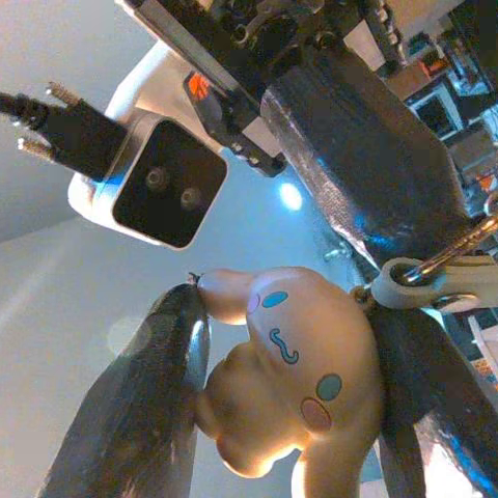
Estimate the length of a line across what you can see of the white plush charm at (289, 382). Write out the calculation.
Actual size ≈ 3.2 cm
Endpoints: (208, 382), (381, 383)
Size in pixels = √((381 − 208)² + (383 − 382)²) = 173 px
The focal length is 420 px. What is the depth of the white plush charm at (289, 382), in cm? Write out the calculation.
Distance from the camera = focal length × actual size / size in pixels = 420 × 3.2 / 173 = 7.8 cm
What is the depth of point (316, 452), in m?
0.07
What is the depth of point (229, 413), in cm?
8.0
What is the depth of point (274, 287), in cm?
7.8
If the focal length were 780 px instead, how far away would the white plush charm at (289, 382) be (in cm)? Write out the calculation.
Distance from the camera = focal length × actual size / size in pixels = 780 × 3.2 / 173 = 14.4 cm
